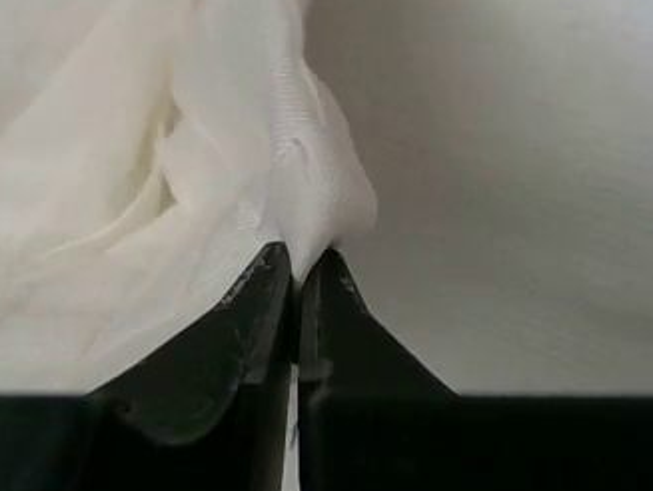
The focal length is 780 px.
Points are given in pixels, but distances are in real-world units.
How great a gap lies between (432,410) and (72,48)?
0.292 m

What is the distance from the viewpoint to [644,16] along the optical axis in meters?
0.253

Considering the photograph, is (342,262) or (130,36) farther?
(130,36)

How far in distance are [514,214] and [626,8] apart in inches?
3.22

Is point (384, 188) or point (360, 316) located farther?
point (384, 188)

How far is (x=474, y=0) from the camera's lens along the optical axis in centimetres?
27.9

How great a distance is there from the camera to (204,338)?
9.9cm

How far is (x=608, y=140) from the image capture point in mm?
267

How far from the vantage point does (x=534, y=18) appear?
27.0 centimetres

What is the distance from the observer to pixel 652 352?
27.6cm

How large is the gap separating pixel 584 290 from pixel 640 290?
1.9cm

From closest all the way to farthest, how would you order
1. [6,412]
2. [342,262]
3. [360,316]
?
[6,412]
[360,316]
[342,262]

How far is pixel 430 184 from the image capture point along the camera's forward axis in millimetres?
302

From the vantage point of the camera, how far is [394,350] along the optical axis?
96mm

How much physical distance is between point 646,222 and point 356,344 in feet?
0.660

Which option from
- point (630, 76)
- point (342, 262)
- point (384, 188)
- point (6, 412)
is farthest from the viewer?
point (384, 188)

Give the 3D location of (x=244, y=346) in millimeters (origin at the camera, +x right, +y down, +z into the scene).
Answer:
(-10, 12, 97)

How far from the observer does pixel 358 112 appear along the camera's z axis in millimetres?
310

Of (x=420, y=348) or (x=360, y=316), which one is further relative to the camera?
(x=420, y=348)

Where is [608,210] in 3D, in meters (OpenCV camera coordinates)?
(0.099, -0.012, 0.272)

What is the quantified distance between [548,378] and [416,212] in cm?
8.0

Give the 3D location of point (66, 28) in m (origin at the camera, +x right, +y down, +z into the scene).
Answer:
(-0.100, -0.084, 0.296)

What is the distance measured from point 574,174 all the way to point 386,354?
20.2cm
